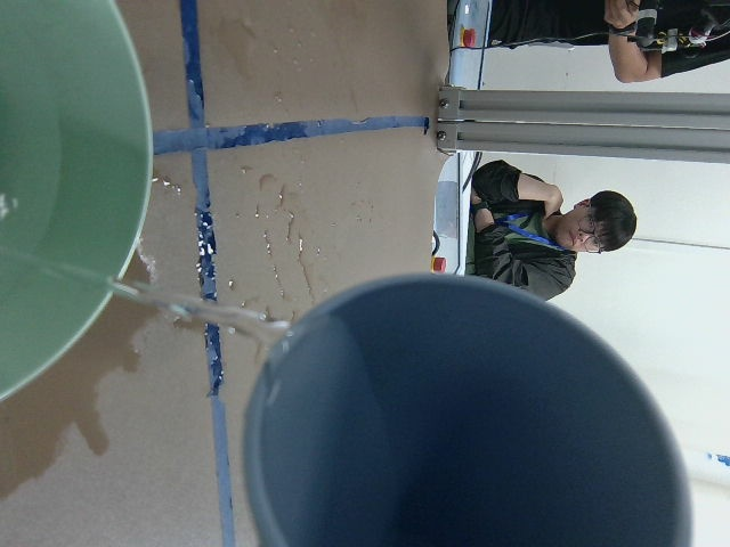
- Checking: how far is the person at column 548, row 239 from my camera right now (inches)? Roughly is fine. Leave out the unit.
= 72
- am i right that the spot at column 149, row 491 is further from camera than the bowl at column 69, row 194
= Yes.
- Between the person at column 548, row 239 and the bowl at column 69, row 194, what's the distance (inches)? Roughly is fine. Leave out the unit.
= 72
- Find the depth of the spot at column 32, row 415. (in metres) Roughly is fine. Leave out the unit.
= 0.18
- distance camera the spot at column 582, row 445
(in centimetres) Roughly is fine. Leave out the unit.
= 15
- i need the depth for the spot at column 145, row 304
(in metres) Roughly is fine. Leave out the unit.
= 0.22
